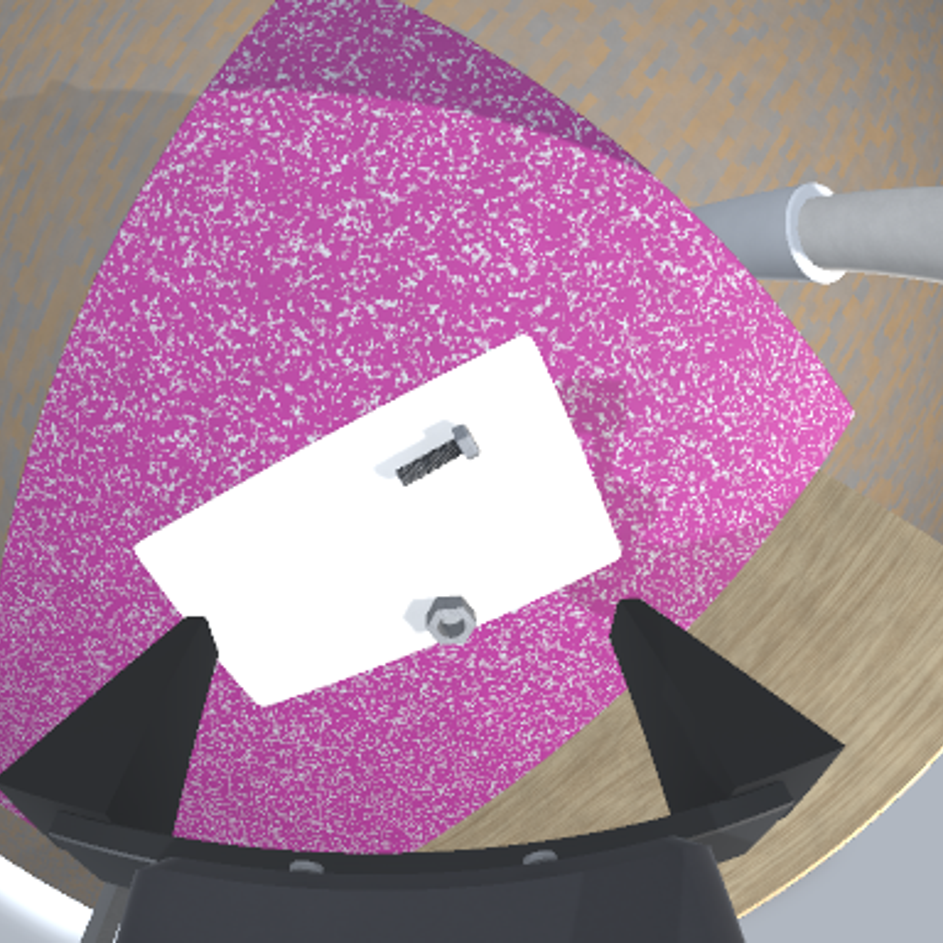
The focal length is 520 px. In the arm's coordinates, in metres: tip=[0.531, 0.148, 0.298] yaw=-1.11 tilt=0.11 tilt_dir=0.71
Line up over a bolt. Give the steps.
Bolt: pixel (440, 455)
Spot straight below the gripper: (413, 403)
Error right in the image ≈ 0.019 m
Error up in the image ≈ -0.036 m
Image right, in the arm's axes = (cos(yaw), sin(yaw)) = (cos(-1.11), sin(-1.11)) = (0.445, -0.896)
Image up, in the arm's axes = (-sin(yaw), cos(yaw)) = (0.896, 0.445)
Move = error right * image right + error up * image up = 0.019 * (0.445, -0.896) + (-0.036) * (0.896, 0.445) = (-0.024, -0.033) m
New position = tip + move = (0.531, 0.148) + (-0.024, -0.033) = (0.507, 0.115) m
Length of the move = sqrt((-0.024)^2 + (-0.033)^2) = 0.041 m
Lined up already (within 0.02 m)? 0.041 >= 0.02, so no
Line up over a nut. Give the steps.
Nut: pixel (450, 629)
Spot straight below the gripper: (413, 403)
Error right in the image ≈ 0.027 m
Error up in the image ≈ -0.203 m
Image right, in the arm's axes = (cos(yaw), sin(yaw)) = (cos(-1.11), sin(-1.11)) = (0.445, -0.896)
Image up, in the arm's axes = (-sin(yaw), cos(yaw)) = (0.896, 0.445)
Move = error right * image right + error up * image up = 0.027 * (0.445, -0.896) + (-0.203) * (0.896, 0.445) = (-0.170, -0.115) m
New position = tip + move = (0.531, 0.148) + (-0.170, -0.115) = (0.361, 0.033) m
Length of the move = sqrt((-0.170)^2 + (-0.115)^2) = 0.205 m
Lined up already (within 0.02 m)? 0.205 >= 0.02, so no
